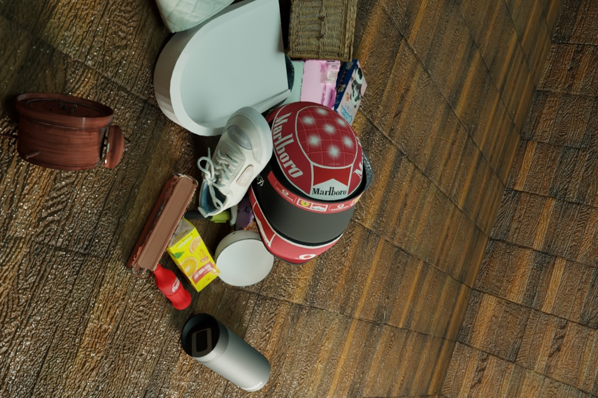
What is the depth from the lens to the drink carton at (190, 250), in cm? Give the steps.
Edges: (178, 223), (217, 277)
Real span across the line of sight ≈ 11.7 cm
Span in the image = √((217 - 178)² + (277 - 223)²) = 67 px
Focal length ≈ 580 px
Distance = focal length · real span / span in the image = 580 · 11.7 / 67 = 101.3 cm
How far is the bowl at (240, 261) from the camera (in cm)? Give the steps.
Edges: (213, 258), (274, 258)
Real span across the line of sight ≈ 11.6 cm
Span in the image = 274 - 213 = 61 px
Distance = focal length · real span / span in the image = 580 · 11.6 / 61 = 110.3 cm
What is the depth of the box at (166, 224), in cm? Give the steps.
Edges: (185, 175), (135, 275)
Real span across the line of sight ≈ 18.5 cm
Span in the image = √((185 - 135)² + (275 - 175)²) = 112 px
Distance = focal length · real span / span in the image = 580 · 18.5 / 112 = 95.8 cm
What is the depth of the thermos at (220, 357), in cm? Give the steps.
Edges: (184, 324), (267, 381)
Real span across the line of sight ≈ 20.0 cm
Span in the image = √((267 - 184)² + (381 - 324)²) = 101 px
Distance = focal length · real span / span in the image = 580 · 20.0 / 101 = 114.9 cm
